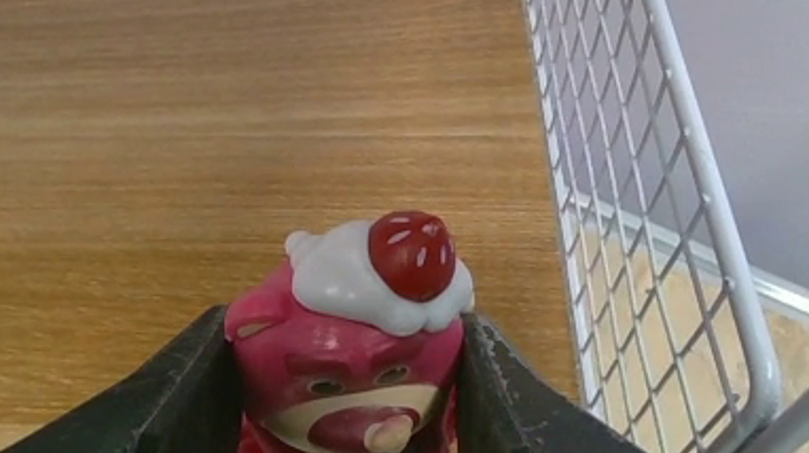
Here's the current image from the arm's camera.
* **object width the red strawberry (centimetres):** 1.1
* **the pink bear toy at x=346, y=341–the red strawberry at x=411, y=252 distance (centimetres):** 1.6
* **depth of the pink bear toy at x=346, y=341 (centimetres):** 11.7
